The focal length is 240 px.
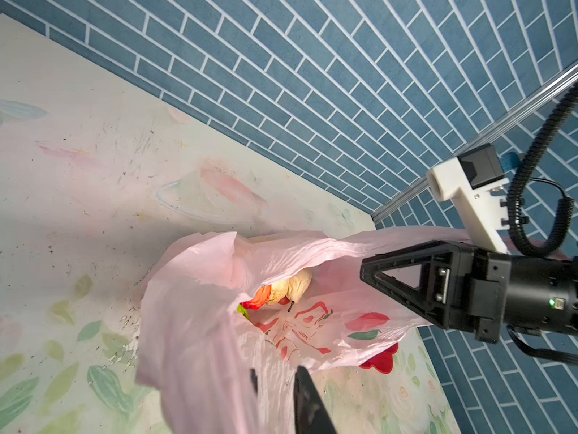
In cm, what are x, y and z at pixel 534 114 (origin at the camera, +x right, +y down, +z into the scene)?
(74.0, -28.6, 81.5)

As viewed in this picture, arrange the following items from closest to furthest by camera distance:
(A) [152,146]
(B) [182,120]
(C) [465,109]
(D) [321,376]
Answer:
(D) [321,376]
(A) [152,146]
(B) [182,120]
(C) [465,109]

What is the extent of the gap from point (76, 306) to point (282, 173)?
58.2 centimetres

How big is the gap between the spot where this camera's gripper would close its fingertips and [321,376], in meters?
0.41

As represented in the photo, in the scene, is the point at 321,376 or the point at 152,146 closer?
the point at 321,376

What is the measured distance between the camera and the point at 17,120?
0.35 metres

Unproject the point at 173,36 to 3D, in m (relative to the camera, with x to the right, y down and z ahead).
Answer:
(-0.248, -0.356, 0.534)

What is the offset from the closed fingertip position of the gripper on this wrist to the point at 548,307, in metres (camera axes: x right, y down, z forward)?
(0.191, 0.002, 0.091)

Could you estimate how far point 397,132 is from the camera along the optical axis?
0.81 metres

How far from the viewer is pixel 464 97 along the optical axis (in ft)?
2.48

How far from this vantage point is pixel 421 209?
0.94 meters

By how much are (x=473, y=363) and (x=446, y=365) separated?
0.07 meters

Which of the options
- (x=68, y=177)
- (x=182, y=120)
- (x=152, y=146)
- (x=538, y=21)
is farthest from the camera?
(x=538, y=21)

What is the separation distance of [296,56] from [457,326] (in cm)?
60.7

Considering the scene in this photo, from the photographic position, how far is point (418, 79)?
0.69 metres

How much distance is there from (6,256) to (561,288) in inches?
20.47

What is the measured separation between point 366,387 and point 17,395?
1.759 ft

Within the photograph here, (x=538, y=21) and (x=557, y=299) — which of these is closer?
(x=557, y=299)

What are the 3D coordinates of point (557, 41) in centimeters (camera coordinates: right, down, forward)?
(66.0, -40.2, 68.6)

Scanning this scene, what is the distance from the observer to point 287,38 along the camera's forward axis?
22.56 inches

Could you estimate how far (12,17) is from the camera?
463 mm

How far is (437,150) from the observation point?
0.89 metres

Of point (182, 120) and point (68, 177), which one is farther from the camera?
point (182, 120)

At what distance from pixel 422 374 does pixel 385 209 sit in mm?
583

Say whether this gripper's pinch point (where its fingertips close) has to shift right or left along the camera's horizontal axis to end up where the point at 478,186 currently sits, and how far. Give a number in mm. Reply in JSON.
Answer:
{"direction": "right", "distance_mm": 156}

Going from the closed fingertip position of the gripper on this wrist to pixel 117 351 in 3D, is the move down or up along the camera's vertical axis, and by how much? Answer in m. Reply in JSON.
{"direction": "down", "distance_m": 0.092}

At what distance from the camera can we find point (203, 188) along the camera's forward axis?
507 mm
